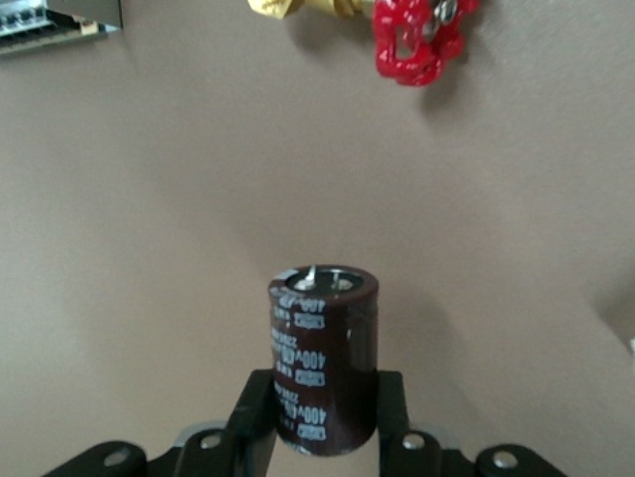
Report the depth value at pixel 67,382. (Unit: cm)
Answer: around 29.7 centimeters
What's the camera's distance to pixel 267,348 (cm)?
Answer: around 23.5 centimeters
How far from the camera would you say pixel 91,323 is (cm)?
Answer: around 28.2 centimeters
is pixel 169,275 closer than 15 centimeters to the camera
Answer: no
Pixel 508,61 closer than pixel 389,275?
Answer: yes
